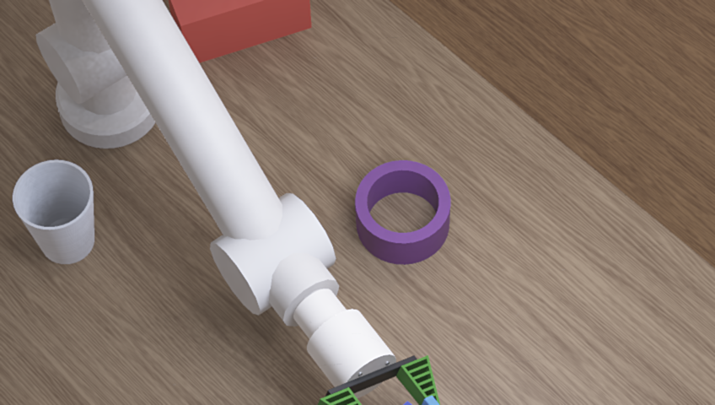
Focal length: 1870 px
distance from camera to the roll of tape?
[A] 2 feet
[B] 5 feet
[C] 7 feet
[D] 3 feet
[C] 7 feet
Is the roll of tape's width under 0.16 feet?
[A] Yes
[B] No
[B] No
